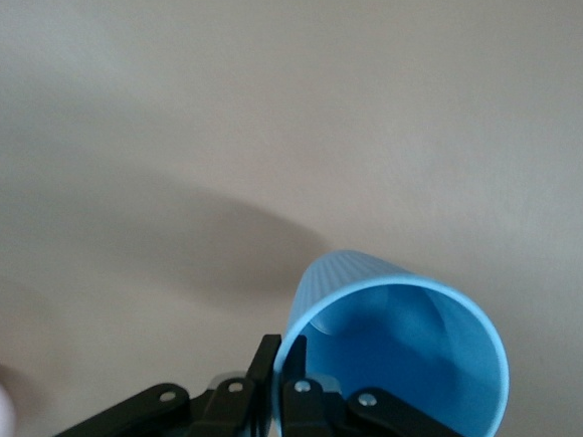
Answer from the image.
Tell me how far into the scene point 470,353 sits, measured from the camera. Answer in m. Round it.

0.15 m

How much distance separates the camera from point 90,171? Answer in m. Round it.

0.28 m

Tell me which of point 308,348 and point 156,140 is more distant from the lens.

point 156,140

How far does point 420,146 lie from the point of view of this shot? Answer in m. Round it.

0.28 m

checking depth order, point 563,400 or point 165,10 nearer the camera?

point 165,10

